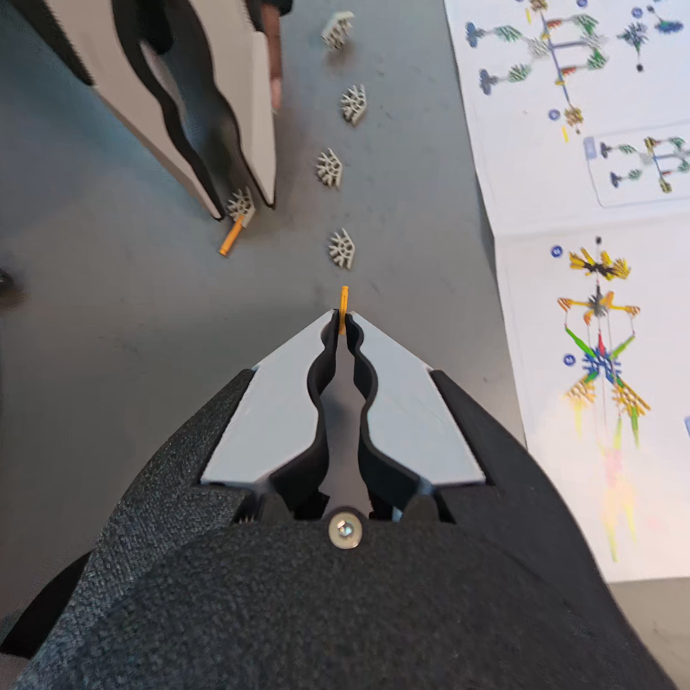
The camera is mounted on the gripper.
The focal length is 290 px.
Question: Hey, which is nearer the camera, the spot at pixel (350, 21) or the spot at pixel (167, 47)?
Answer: spot at pixel (167, 47)

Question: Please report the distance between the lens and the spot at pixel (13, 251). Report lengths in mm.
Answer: 172

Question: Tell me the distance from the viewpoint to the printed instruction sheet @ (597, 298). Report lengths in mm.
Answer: 166

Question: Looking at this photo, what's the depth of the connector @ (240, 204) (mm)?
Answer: 170

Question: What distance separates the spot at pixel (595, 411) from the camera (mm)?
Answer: 161

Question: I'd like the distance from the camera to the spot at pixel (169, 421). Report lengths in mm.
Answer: 165

